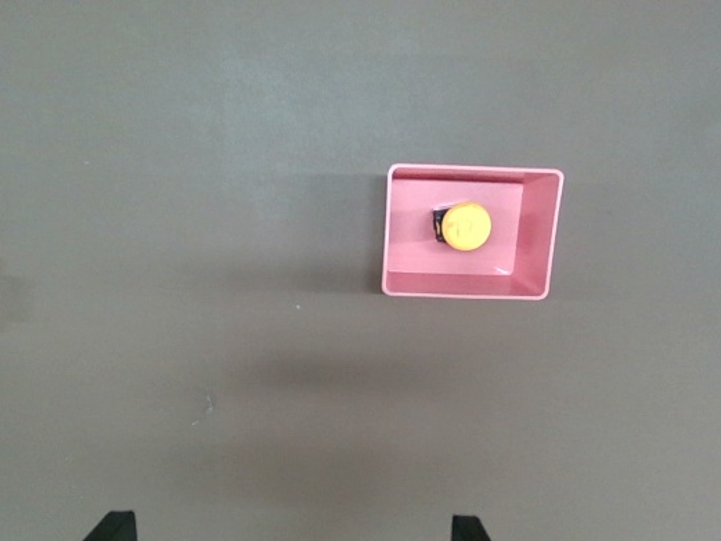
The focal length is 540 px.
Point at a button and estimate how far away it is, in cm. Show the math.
Pixel: (465, 226)
Edge pixels: (440, 226), (490, 226)
Size in the image = 490 − 440 = 50 px
Physical size ≈ 4.0 cm
Distance = focal length × physical size / size in the image = 540 × 4.0 / 50 = 43.2 cm
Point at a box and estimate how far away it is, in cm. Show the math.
Pixel: (469, 287)
Edge pixels: (384, 229), (556, 236)
Size in the image = √((556 − 384)² + (236 − 229)²) = 172 px
Physical size ≈ 15.4 cm
Distance = focal length × physical size / size in the image = 540 × 15.4 / 172 = 48.3 cm
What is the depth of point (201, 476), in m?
0.58
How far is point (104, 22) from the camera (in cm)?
46.5
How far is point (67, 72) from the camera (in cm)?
47.5
